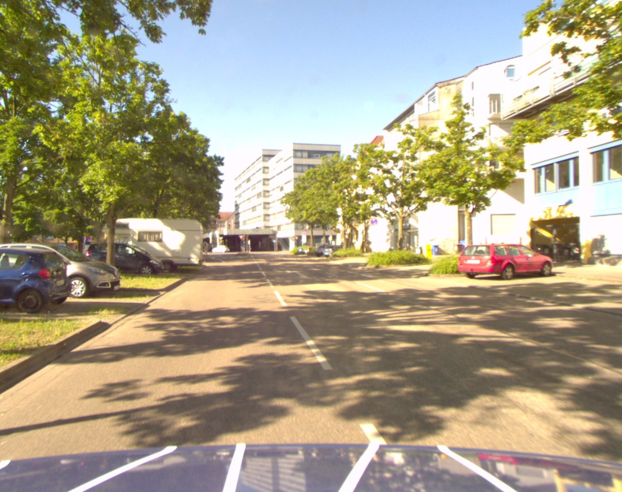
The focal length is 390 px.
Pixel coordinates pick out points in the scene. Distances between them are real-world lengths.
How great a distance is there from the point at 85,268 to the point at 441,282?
45.1 ft

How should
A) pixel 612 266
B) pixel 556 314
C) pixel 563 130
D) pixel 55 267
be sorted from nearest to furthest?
1. pixel 55 267
2. pixel 556 314
3. pixel 563 130
4. pixel 612 266

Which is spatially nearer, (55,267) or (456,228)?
(55,267)

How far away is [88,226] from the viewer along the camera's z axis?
31395 mm

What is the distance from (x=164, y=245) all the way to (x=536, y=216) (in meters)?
22.2

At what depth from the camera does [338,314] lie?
950 centimetres

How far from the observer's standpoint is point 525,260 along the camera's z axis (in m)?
17.4

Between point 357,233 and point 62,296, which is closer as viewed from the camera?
point 62,296

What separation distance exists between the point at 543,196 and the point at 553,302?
16.5 metres

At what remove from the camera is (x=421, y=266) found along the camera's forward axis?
91.7ft

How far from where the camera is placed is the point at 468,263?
1701 cm

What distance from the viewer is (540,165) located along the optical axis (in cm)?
2640

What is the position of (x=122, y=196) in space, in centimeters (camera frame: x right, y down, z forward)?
(-628, -161, 1204)

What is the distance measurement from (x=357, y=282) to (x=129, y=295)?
31.1ft

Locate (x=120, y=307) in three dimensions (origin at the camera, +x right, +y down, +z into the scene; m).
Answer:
(-5.24, 1.68, 9.93)

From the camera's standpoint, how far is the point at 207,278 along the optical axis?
1894 cm

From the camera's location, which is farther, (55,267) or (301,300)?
(301,300)

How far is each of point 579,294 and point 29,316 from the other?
15.3 metres

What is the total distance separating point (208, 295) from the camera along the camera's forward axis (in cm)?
1265

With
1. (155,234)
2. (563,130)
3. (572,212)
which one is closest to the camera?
(563,130)

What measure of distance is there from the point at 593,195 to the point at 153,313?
2293 centimetres

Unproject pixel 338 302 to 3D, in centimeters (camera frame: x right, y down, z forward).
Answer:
(64, 160, 1133)

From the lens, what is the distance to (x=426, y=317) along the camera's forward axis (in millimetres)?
9403
